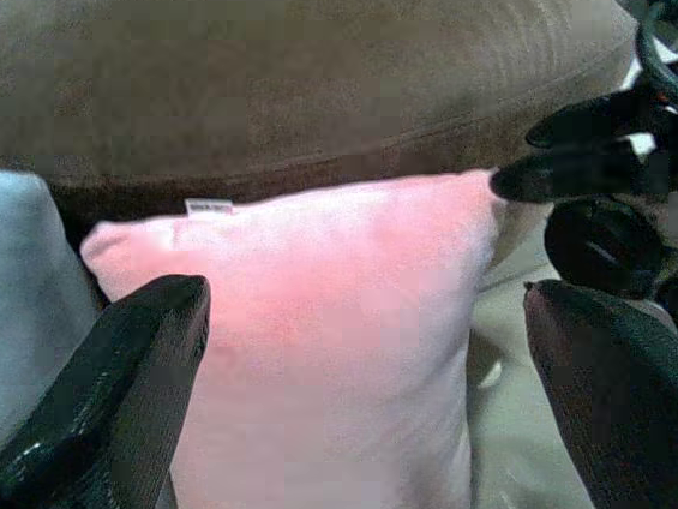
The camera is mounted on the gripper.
**Of point (69, 443) and point (313, 186), which lies nearer to the camera?**
Point (69, 443).

**What distance separates point (225, 93) from the camera? In centimeters, please.**
30.3 centimetres.

**In terms of distance from the camera, by what margin does point (222, 505) exceed point (89, 349)? In centimeters, please.**
27.9 centimetres.

**Now find how far point (377, 303) is from point (89, 349). In centimeters, please.**
22.3 centimetres.

**how far away is point (414, 409) from the camera in this shot
In centimeters, please.**
30.6 centimetres.

**Now find how far point (225, 93) is from point (414, 409). In centimeters, please.**
23.1 centimetres.

**Guess how far point (377, 303) is from the lens. In centimeters, please.**
28.1 centimetres.

